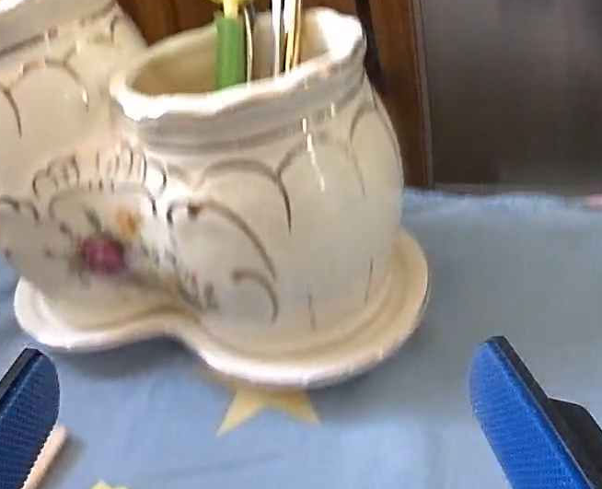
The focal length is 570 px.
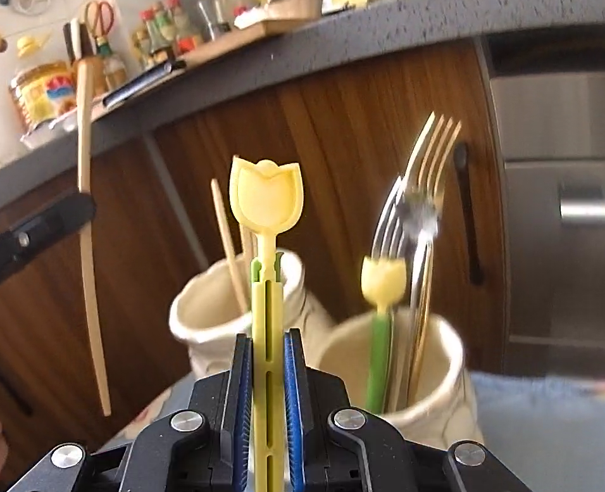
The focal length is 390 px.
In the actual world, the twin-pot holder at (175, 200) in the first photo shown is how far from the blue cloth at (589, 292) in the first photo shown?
Taking depth into account, the twin-pot holder at (175, 200) in the first photo shown and the blue cloth at (589, 292) in the first photo shown are 17.1 cm apart.
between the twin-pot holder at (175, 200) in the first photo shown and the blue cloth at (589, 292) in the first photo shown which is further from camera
Looking at the twin-pot holder at (175, 200) in the first photo shown and the blue cloth at (589, 292) in the first photo shown, the one further back is the blue cloth.
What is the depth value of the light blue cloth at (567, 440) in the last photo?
The light blue cloth at (567, 440) in the last photo is at a depth of 20.0 cm.
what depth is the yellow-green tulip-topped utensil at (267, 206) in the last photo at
Seen from the camera, the yellow-green tulip-topped utensil at (267, 206) in the last photo lies at a depth of 12.4 cm.
